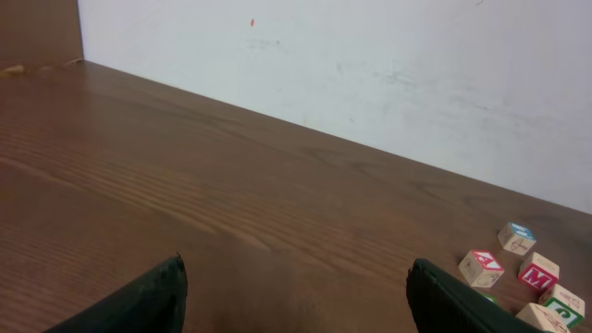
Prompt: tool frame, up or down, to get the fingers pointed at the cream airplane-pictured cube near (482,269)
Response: Down.

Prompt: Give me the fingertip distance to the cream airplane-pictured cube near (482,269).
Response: About 12.8 in.

